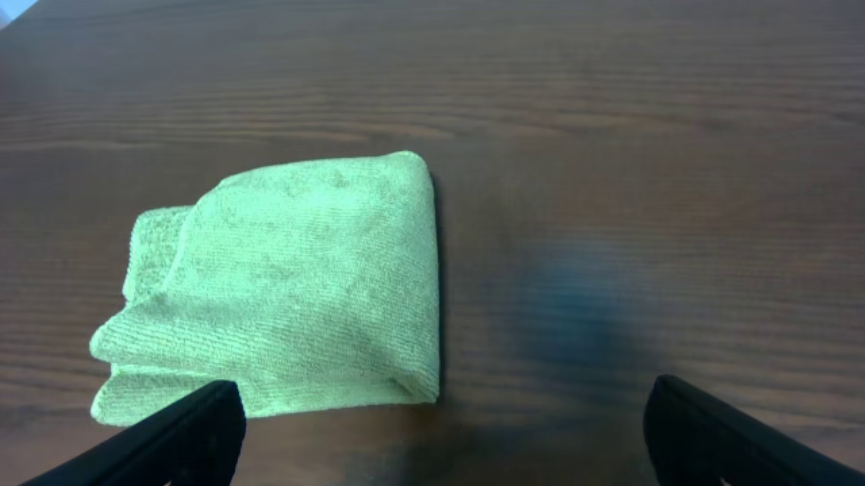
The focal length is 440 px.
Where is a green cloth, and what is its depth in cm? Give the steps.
Location: (280, 288)
Endpoints: (127, 303), (436, 275)
Size in the image = sqrt((436 - 127)**2 + (303 - 275)**2) = 310 px
True size ~ 14.6 cm
Depth = focal length * true size / size in the image = 440 * 14.6 / 310 = 20.7 cm
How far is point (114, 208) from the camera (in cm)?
28.9
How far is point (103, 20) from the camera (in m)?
0.461
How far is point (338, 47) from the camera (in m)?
0.376
